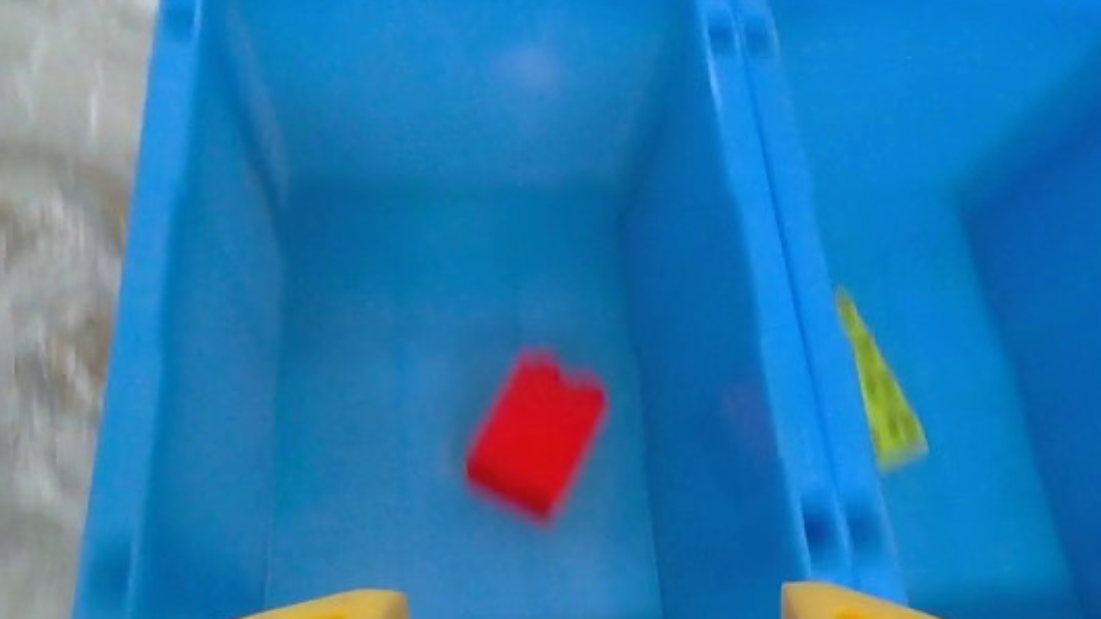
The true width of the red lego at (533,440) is 1.2 inches.
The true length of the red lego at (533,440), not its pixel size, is 1.7 inches.
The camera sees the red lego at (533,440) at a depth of 9.9 inches.
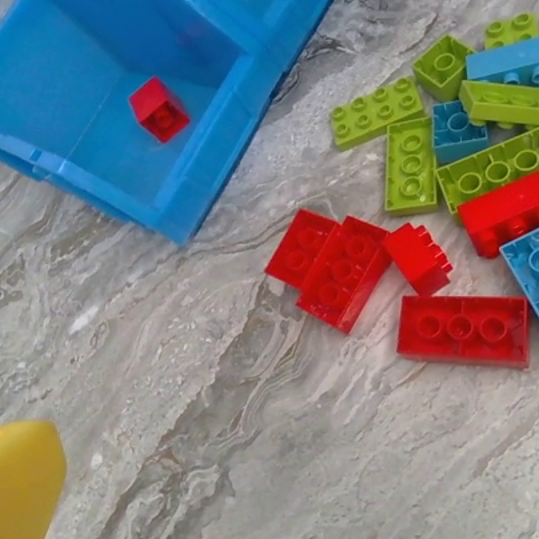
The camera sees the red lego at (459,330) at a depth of 10.6 inches.
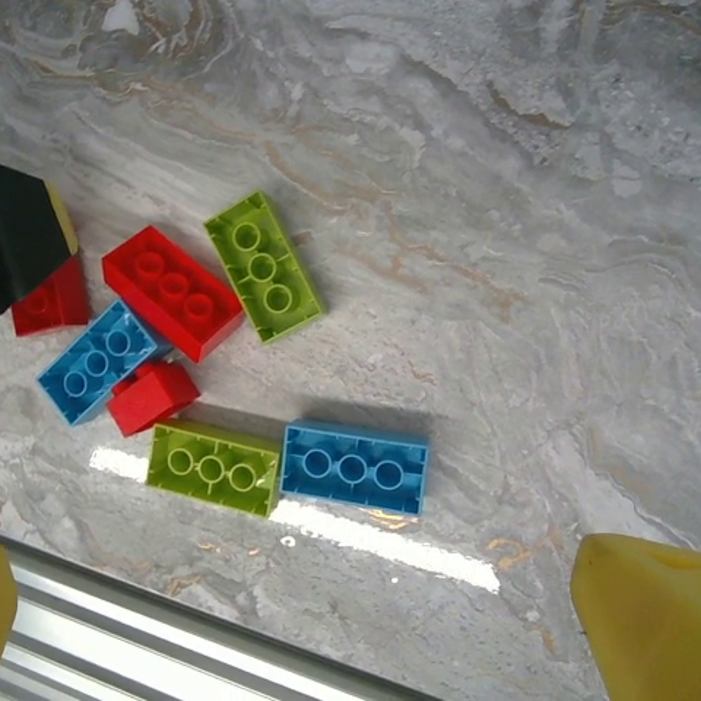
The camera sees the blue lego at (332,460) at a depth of 10.1 inches.
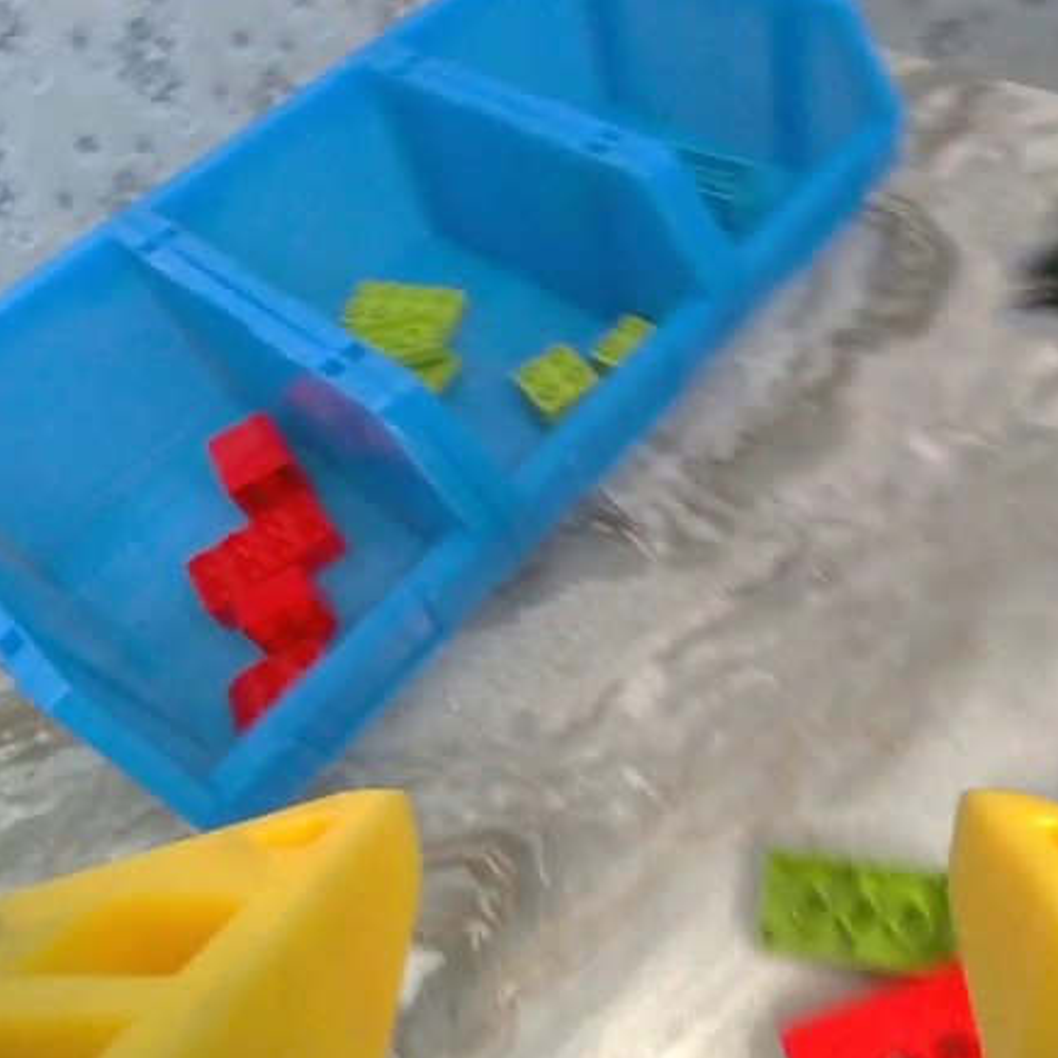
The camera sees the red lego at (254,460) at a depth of 17.4 inches.
